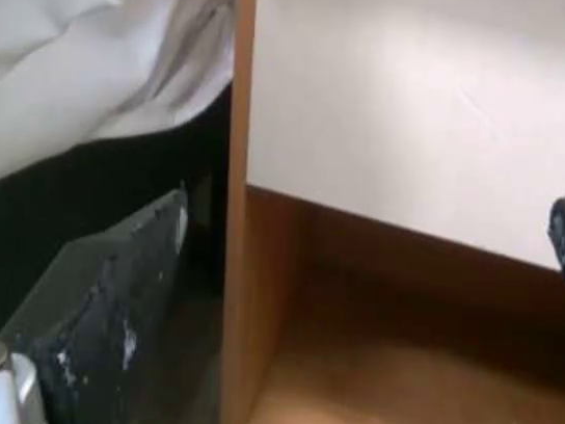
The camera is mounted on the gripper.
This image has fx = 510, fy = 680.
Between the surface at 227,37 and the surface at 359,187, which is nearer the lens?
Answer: The surface at 359,187
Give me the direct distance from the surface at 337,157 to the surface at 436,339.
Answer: ~337 mm
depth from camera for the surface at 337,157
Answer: ~321 mm
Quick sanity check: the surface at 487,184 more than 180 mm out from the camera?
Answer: Yes
